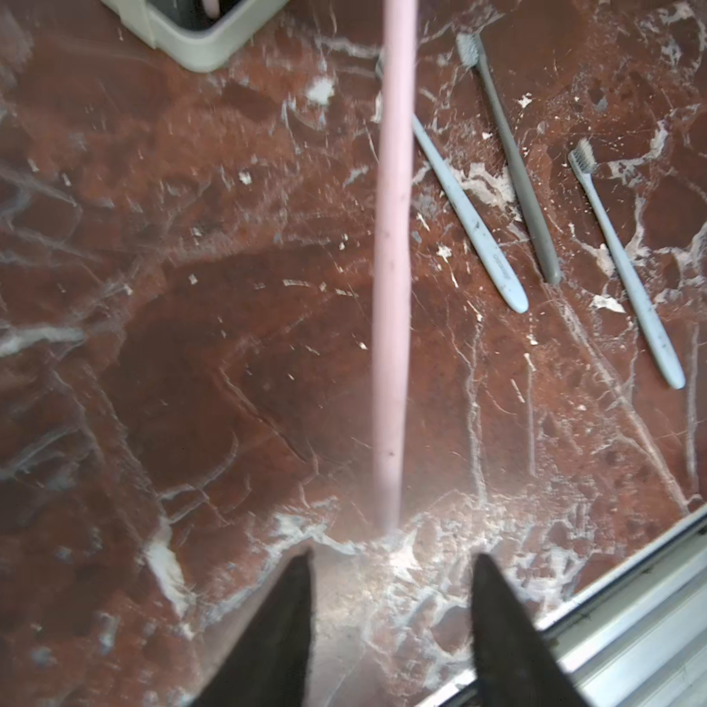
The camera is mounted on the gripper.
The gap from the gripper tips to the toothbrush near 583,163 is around 30.7 centimetres.
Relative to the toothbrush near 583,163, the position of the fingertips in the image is lower.
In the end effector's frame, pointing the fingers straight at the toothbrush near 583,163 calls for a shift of 14.4 centimetres right and 7.2 centimetres up.
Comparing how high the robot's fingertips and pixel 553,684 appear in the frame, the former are higher.
